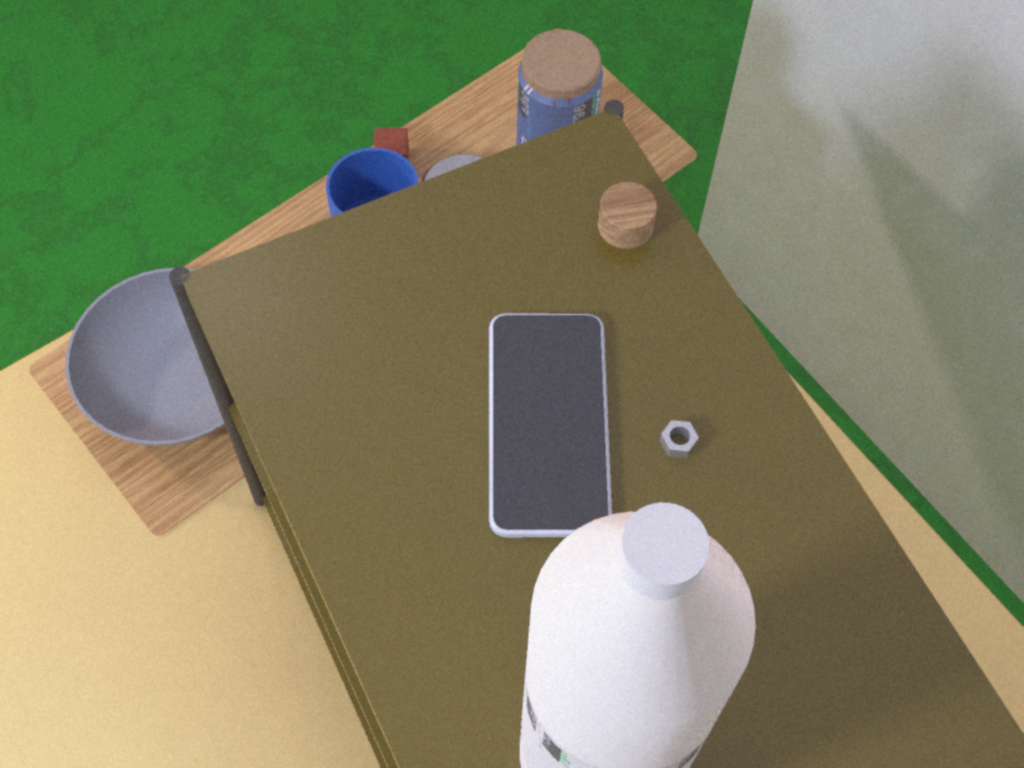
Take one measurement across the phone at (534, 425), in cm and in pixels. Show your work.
Physical size ~ 7.0 cm
Edge pixels: (490, 425), (607, 425)
Size in pixels = 607 - 490 = 117 px
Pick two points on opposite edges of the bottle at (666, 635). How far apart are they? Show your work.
Physical size ~ 8.6 cm
Edge pixels: (529, 635), (753, 635)
Size in pixels = 753 - 529 = 224 px
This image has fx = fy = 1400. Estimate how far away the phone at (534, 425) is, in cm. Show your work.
Depth = focal length * physical size / size in pixels = 1400 * 7.0 / 117 = 83.8 cm
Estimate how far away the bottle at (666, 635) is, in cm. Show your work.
Depth = focal length * physical size / size in pixels = 1400 * 8.6 / 224 = 53.8 cm
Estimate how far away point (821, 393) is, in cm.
200.6
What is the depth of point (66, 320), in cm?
204.4
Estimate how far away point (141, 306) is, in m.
1.274
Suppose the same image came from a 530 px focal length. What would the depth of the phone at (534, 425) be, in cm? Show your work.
Depth = focal length * physical size / size in pixels = 530 * 7.0 / 117 = 31.7 cm
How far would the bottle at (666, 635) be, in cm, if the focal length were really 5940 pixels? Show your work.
Depth = focal length * physical size / size in pixels = 5940 * 8.6 / 224 = 228.1 cm
